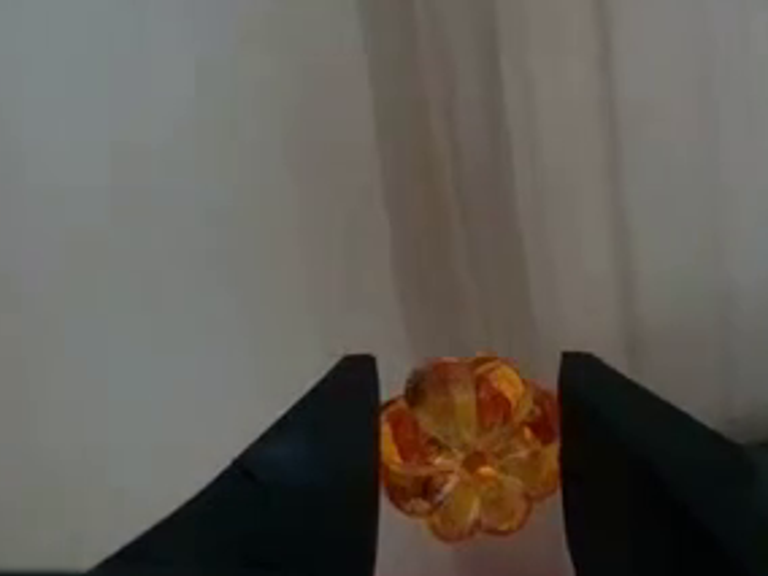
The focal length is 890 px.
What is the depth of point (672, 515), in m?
0.071
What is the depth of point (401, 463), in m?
0.110
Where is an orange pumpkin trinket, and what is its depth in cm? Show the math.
Pixel: (469, 447)
Edges: (469, 358), (469, 539)
Size in pixels = 539 - 358 = 181 px
Actual size ≈ 2.3 cm
Distance from the camera = focal length * actual size / size in pixels = 890 * 2.3 / 181 = 11.3 cm
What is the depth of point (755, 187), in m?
0.195
